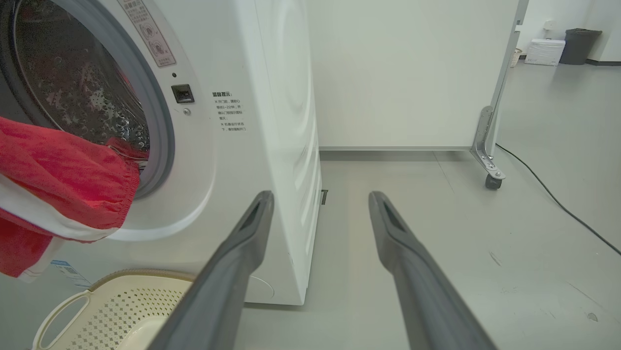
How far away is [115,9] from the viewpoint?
0.257 m

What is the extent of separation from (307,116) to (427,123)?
19.91 inches

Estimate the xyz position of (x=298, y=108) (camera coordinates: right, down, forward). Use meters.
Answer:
(-0.025, -0.130, 0.492)

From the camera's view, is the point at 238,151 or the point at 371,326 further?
the point at 371,326

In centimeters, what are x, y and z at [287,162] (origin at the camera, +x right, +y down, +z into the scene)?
(-3.8, -2.1, 39.0)

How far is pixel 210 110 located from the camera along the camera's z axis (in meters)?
0.277

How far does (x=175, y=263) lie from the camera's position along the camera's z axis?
0.441 meters

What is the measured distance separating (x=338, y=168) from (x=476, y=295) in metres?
0.639

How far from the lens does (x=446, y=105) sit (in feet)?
2.705

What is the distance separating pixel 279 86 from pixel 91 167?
259 millimetres

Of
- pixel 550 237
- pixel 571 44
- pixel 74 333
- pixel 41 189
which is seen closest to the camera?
pixel 41 189

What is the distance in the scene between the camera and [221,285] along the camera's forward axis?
64 mm

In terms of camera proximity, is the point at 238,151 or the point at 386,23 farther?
the point at 386,23

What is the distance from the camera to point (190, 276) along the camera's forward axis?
43.3 cm

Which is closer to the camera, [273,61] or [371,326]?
[273,61]

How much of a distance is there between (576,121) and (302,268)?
64.55 inches

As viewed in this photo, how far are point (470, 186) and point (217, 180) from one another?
32.94 inches

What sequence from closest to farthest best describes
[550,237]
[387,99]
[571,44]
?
1. [550,237]
2. [387,99]
3. [571,44]

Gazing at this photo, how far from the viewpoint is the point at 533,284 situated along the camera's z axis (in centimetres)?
50.3

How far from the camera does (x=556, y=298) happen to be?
0.469m

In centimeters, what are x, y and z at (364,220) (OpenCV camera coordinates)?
(16.2, 13.8, 72.5)

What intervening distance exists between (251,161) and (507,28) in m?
0.846

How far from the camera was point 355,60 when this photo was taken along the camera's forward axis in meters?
0.797
